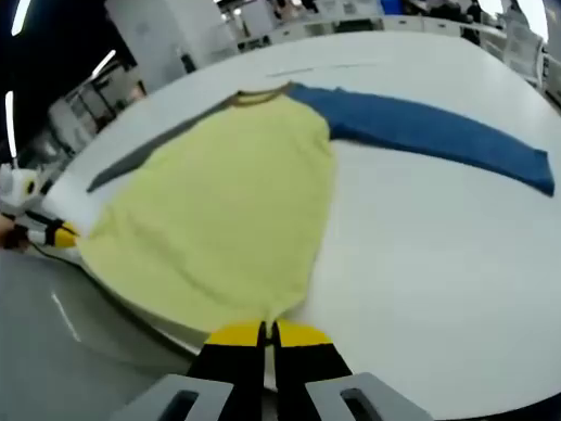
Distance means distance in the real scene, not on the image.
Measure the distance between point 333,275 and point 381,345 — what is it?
2.32 inches

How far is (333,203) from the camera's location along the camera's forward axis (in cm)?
19.1

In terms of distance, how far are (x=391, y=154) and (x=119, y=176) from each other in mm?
521

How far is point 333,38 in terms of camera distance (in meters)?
0.74

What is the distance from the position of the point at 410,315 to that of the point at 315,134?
0.699 feet

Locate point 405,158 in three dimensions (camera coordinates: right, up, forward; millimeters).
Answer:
(123, 52, 200)

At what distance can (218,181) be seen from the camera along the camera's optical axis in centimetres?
25.9

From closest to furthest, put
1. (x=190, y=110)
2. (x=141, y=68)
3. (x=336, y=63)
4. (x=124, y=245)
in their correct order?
1. (x=124, y=245)
2. (x=336, y=63)
3. (x=190, y=110)
4. (x=141, y=68)

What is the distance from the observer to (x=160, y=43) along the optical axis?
83.64 inches

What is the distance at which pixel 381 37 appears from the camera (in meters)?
0.62

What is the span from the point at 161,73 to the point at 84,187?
287.9 cm

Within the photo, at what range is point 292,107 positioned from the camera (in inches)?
13.14

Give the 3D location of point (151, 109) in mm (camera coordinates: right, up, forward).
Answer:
(-573, 467, 850)

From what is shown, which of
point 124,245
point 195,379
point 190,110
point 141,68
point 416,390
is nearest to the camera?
point 195,379

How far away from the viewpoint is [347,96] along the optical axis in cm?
31.6

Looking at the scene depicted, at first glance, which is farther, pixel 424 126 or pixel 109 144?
pixel 109 144

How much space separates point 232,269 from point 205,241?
0.05 meters

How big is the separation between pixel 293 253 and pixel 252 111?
0.30 m

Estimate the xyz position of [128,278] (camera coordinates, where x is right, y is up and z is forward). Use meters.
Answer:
(-0.155, -0.069, 0.192)

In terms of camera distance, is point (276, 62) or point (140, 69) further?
point (140, 69)

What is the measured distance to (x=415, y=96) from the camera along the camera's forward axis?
0.904ft

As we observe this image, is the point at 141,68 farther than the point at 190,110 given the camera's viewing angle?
Yes

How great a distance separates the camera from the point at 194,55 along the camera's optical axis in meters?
2.23
